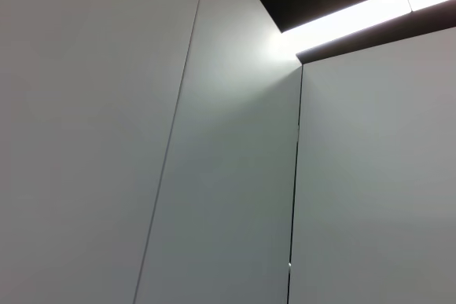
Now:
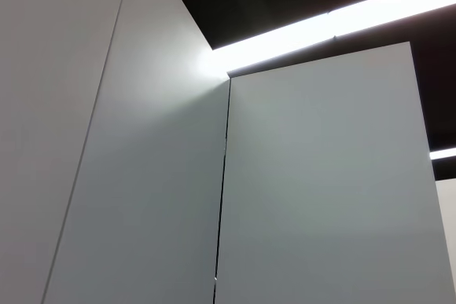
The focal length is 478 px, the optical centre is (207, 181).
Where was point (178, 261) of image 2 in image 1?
[254, 245]
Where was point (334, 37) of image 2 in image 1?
[411, 12]
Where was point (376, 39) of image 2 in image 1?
out of view
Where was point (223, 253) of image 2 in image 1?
[297, 237]
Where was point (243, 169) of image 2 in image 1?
[316, 155]
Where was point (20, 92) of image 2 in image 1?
[115, 94]
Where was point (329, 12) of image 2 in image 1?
out of view
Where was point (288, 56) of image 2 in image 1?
[362, 33]
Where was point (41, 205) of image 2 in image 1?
[135, 194]
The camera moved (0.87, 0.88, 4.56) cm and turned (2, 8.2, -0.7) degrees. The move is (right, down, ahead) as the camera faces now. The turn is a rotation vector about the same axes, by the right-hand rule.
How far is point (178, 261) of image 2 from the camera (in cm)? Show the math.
In image 1: (254, 245)
Lens distortion: small
With the camera's turn undone = (254, 245) rotated by (-2, -8.2, 0.7) degrees = (185, 262)
Parallax in x = 185 - 178 = 7 px, too small to triangulate
Estimated depth ~ 80.3 cm
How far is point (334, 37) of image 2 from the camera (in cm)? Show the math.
In image 1: (411, 12)
Lens distortion: small
With the camera's turn undone = (411, 12) rotated by (-2, -8.2, 0.7) degrees = (334, 40)
Parallax in y = 40 - 37 = 3 px, too small to triangulate
Estimated depth ~ 303.8 cm
